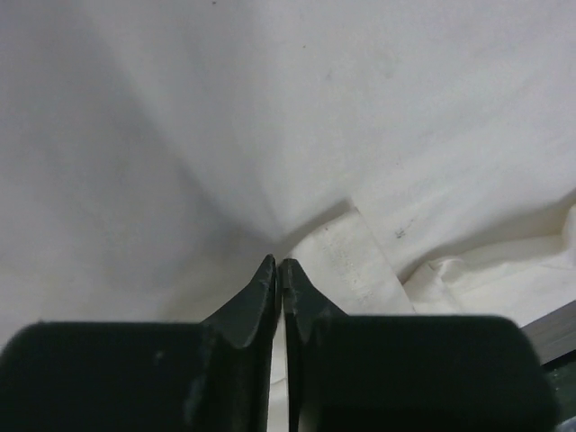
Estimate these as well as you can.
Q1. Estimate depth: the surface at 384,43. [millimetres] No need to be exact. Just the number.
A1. 121

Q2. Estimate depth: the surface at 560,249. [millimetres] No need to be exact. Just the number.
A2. 183

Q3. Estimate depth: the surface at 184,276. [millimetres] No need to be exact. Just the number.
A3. 153

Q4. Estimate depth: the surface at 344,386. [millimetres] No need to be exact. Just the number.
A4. 31

